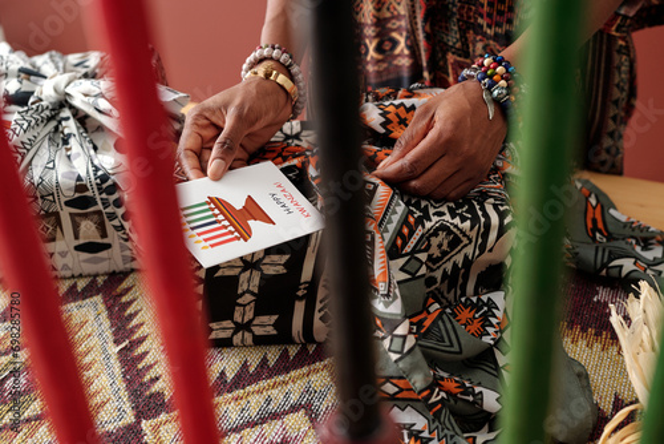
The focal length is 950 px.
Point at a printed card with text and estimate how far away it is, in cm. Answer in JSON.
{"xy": [243, 213], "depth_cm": 94.0}
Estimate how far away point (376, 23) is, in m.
1.231
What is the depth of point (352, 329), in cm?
47.7
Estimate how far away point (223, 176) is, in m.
0.980
